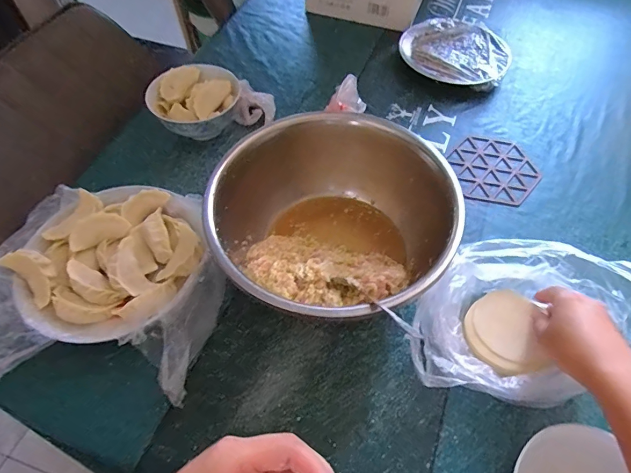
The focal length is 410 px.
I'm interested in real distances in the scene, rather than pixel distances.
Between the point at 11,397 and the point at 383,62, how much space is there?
0.69 m

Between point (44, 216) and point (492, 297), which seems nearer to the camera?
point (492, 297)

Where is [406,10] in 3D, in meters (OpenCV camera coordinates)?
(0.172, -0.418, 0.754)

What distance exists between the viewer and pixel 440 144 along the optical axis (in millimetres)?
604

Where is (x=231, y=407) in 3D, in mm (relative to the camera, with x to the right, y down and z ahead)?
(-81, 168, 409)

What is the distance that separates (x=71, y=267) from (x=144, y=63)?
593mm

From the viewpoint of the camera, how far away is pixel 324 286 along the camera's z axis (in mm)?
408

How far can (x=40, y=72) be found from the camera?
2.246ft

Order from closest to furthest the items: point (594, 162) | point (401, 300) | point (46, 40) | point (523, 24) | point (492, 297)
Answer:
point (401, 300), point (492, 297), point (594, 162), point (46, 40), point (523, 24)

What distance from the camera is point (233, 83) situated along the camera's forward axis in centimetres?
59.6

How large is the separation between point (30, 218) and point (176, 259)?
163mm

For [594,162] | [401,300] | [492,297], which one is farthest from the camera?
[594,162]

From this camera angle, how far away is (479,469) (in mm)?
365

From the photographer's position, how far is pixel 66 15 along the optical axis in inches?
26.42

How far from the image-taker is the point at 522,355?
39.0 centimetres

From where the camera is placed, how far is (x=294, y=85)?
698 mm

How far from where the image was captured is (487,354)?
0.40m

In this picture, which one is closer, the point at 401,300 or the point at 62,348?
the point at 401,300

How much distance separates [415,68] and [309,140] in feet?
1.04

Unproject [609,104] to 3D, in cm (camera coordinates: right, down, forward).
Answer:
(49.1, -22.0, 64.9)

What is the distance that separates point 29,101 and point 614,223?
881mm

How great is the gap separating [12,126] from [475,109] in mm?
746
